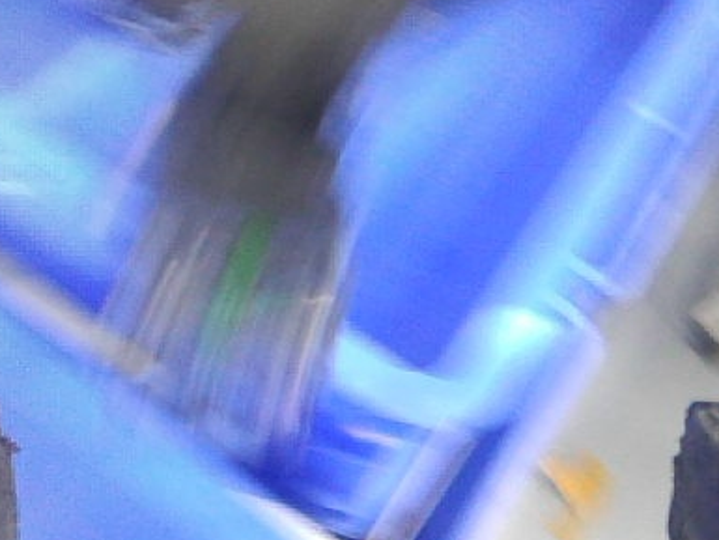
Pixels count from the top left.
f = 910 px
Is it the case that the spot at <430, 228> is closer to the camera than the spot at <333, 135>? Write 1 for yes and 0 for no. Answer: 0
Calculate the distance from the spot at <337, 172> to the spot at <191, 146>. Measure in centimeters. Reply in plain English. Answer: They're about 2.9 cm apart.
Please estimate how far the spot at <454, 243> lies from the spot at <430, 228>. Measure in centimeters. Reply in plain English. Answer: About 1.6 cm, straight-line.
